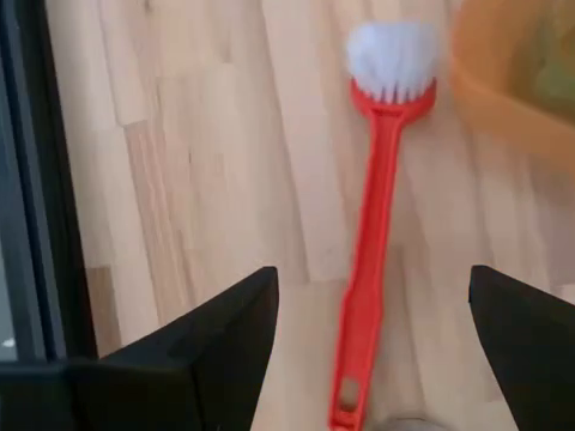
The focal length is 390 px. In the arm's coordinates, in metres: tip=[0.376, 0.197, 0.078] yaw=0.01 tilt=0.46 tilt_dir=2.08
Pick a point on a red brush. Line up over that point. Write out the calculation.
Red brush: pixel (369, 240)
Going straight down, the gripper lands at: (403, 266)
Error right in the picture ≈ -0.014 m
Error up in the picture ≈ 0.013 m
Picture right, in the arm's axes = (cos(yaw), sin(yaw)) = (cos(0.01), sin(0.01)) = (1.000, 0.010)
Picture up, in the arm's axes = (-sin(yaw), cos(yaw)) = (-0.010, 1.000)
Move = error right · picture right + error up · picture up = -0.014 · (1.000, 0.010) + 0.013 · (-0.010, 1.000) = (-0.014, 0.013) m
New position = tip + move = (0.376, 0.197) + (-0.014, 0.013) = (0.362, 0.210) m
Distance to move = √((-0.014)² + 0.013²) = 0.019 m
Lined up already (within 0.02 m)? 0.019 < 0.02, so yes
